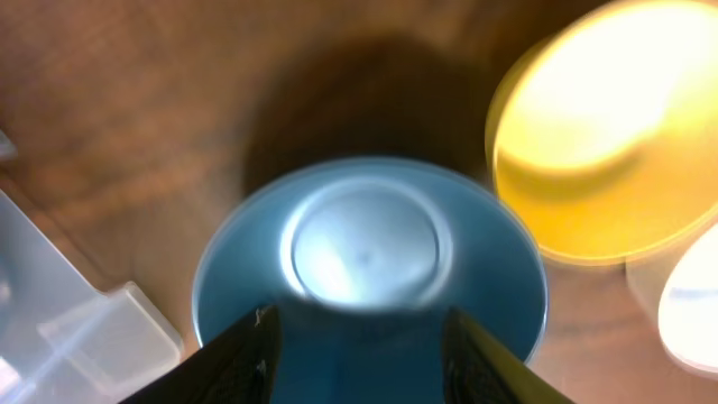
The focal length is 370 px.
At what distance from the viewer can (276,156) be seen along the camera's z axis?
206 mm

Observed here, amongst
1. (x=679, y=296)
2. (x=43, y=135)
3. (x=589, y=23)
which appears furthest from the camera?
(x=679, y=296)

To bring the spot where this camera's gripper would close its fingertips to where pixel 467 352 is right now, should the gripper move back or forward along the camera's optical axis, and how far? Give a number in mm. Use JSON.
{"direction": "back", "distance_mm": 24}

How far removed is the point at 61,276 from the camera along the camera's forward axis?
232mm

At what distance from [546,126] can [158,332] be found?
28.4 cm

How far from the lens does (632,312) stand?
0.842ft

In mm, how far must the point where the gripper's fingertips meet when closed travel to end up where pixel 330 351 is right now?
150

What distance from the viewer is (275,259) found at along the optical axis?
221 millimetres

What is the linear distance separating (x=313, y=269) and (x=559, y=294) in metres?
0.169

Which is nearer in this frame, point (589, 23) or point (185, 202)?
point (589, 23)

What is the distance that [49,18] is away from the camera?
0.177 metres

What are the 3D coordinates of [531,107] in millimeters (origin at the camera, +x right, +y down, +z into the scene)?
(95, -50, 196)

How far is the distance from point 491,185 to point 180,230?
191 mm

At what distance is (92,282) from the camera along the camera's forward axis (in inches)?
9.35

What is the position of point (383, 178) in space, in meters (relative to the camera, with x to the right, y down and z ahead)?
(0.015, -0.012, 0.204)

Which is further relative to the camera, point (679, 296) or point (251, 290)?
point (679, 296)

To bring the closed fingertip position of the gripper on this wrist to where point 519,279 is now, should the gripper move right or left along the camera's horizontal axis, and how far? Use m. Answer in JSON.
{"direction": "right", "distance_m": 0.080}

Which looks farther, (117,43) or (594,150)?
(594,150)

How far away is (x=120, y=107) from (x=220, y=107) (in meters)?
0.054

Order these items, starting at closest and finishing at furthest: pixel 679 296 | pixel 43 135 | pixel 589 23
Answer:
pixel 589 23, pixel 43 135, pixel 679 296

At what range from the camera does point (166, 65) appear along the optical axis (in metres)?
0.186

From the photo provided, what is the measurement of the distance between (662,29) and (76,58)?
0.295 m

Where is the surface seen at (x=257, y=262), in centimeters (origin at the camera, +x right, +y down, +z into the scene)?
(-5.6, 3.5, 20.8)

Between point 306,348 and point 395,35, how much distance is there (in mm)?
188

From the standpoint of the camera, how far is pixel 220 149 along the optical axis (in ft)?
0.670

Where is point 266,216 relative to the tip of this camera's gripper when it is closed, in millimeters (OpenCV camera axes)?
(-49, -26, 104)

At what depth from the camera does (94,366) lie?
265 mm
